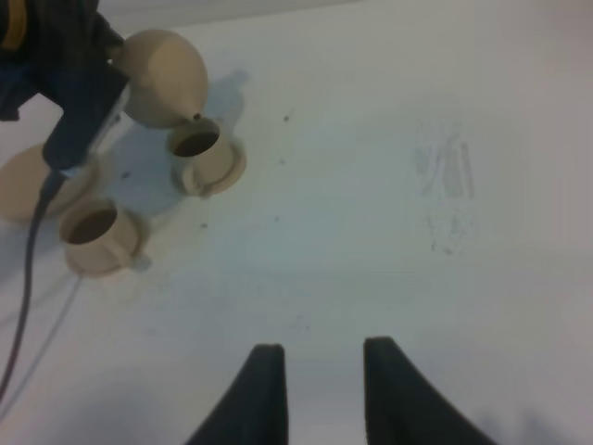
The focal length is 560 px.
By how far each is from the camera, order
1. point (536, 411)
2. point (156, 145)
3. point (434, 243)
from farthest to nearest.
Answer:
1. point (156, 145)
2. point (434, 243)
3. point (536, 411)

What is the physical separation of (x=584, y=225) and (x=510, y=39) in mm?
262

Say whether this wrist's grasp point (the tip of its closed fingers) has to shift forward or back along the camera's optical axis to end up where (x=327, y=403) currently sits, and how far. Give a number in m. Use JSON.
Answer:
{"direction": "forward", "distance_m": 0.262}

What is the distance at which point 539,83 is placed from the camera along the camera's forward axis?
553 millimetres

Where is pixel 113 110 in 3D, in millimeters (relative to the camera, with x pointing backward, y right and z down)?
(-371, -120, -76)

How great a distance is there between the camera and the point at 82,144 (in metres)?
0.364

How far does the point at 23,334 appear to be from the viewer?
0.465m

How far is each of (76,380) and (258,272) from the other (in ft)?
1.190

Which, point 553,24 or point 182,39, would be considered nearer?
point 182,39

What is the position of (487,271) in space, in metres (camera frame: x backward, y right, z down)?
(-0.427, 0.147, 0.034)

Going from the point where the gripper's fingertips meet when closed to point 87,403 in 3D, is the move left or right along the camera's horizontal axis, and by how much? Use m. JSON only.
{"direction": "left", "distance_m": 0.041}

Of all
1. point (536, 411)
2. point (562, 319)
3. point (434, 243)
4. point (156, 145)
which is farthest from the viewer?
point (156, 145)

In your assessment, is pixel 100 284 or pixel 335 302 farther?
pixel 100 284

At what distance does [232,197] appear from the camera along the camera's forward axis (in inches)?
20.69

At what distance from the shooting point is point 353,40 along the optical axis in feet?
2.162

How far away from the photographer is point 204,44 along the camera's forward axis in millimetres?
710

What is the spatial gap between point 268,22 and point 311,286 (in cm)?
41.3

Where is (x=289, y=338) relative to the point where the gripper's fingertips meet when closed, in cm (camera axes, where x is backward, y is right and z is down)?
(-29.9, -0.8, 5.4)

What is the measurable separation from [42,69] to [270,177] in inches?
9.14

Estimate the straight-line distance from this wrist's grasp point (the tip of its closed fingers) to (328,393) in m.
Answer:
0.280

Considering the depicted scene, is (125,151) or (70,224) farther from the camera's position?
(125,151)

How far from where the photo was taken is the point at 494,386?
14.58 inches

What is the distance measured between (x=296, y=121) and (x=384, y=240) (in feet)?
0.601

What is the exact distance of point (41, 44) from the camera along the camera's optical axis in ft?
1.132

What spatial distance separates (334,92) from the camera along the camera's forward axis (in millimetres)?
602

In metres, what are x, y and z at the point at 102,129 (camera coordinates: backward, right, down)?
(-0.367, -0.126, -0.063)

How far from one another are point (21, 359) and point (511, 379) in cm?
36.9
